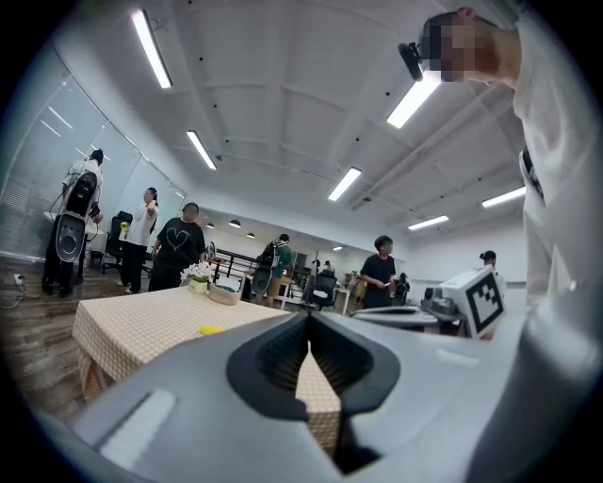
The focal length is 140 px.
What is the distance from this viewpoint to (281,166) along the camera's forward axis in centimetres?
264.5

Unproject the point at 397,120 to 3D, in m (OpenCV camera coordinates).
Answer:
(1.028, -1.336, 1.125)

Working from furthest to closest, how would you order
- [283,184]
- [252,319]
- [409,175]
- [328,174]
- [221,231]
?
[221,231] → [283,184] → [328,174] → [409,175] → [252,319]

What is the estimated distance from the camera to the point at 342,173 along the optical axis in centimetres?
347.6

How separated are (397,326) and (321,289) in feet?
10.768

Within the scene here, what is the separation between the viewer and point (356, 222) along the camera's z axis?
4.556m

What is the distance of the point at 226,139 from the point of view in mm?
2883

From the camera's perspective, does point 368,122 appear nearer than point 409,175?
Yes

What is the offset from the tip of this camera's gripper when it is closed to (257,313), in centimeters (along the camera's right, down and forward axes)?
(-29.2, 39.2, 67.5)

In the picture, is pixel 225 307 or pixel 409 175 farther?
pixel 409 175

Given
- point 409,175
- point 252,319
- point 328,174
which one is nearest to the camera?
point 252,319

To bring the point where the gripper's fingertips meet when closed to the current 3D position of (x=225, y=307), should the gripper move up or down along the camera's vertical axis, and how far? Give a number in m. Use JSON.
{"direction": "down", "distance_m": 0.337}

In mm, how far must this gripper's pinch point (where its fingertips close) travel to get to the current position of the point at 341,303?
4999

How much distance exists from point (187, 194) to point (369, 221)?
238.20 inches

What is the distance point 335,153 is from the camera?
2.898 meters

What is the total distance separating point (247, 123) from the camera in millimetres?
2473

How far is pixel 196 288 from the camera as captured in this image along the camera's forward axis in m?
0.760

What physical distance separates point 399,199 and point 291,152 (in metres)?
3.238

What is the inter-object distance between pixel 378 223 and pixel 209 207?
18.396 feet

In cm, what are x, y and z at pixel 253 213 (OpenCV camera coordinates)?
(-148.2, -78.7, 399.9)

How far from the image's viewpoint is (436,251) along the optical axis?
3.705 meters

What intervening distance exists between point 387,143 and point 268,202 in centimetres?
339.1

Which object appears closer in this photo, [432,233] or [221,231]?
[432,233]

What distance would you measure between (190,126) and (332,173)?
3.779 meters

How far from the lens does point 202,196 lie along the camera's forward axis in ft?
12.478

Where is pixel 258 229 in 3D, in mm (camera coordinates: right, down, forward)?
(-1854, -436, 5583)

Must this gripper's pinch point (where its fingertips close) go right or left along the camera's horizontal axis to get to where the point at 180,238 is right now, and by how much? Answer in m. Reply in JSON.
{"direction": "left", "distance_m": 1.526}
